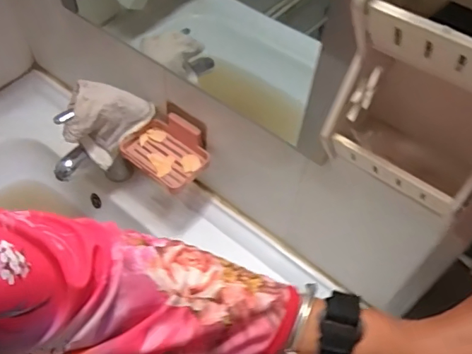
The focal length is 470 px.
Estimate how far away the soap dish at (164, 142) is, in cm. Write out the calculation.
Opposite edges: (131, 134), (194, 179)
Actual span ≈ 12.1 cm
Span in the image = √((194 − 131)² + (179 − 134)²) = 77 px
Distance from the camera = focal length × actual span ÷ span in the image = 470 × 12.1 ÷ 77 = 73.9 cm
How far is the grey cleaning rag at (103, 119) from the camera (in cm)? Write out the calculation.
Opposite edges: (152, 102), (100, 168)
Actual span ≈ 13.0 cm
Span in the image = √((152 − 100)² + (168 − 102)²) = 84 px
Distance from the camera = focal length × actual span ÷ span in the image = 470 × 13.0 ÷ 84 = 72.7 cm
